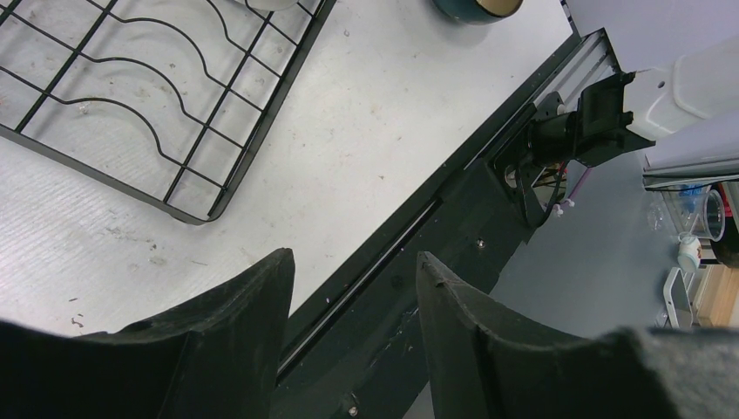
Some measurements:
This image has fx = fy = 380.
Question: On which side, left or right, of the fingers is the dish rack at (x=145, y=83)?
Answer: left

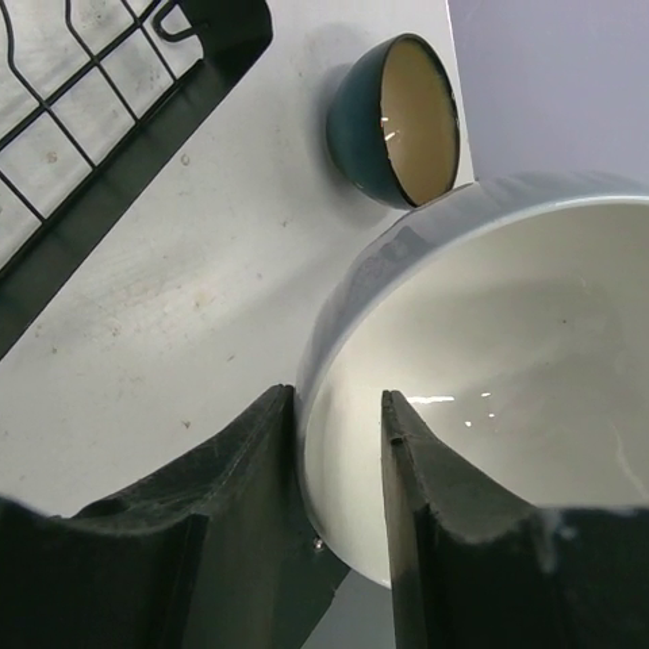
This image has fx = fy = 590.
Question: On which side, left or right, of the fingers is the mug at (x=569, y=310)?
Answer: right

